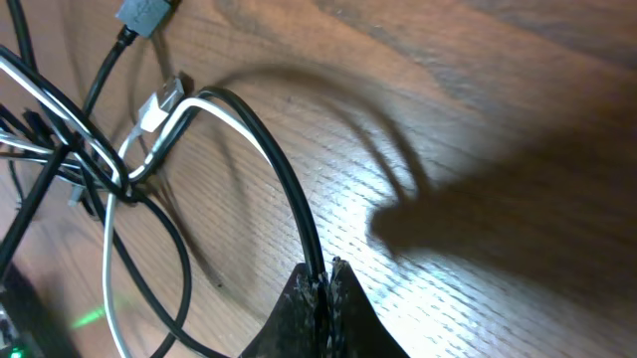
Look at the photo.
What's the straight distance from the point at (x=185, y=232) over to the point at (x=630, y=92) in millimeters? Answer: 178 millimeters
What distance is the point at (x=185, y=232) from the camera at in millimeters? Answer: 172 millimeters
How far do you reckon the point at (x=337, y=182) is from the point at (x=507, y=168) in millimeters? Answer: 51 millimeters
depth of the point at (x=596, y=18)
Use millimeters. Answer: 66 millimeters
How far from the camera would you say the point at (x=473, y=295) is in millimeters? Answer: 93 millimeters
Give me the range from the camera to the point at (x=400, y=21). Use millimeters. Answer: 88 millimeters
distance camera the point at (x=507, y=168)
Use millimeters. Answer: 81 millimeters
Estimate the distance from the camera to the point at (x=630, y=92). Use millimeters. Answer: 66 millimeters
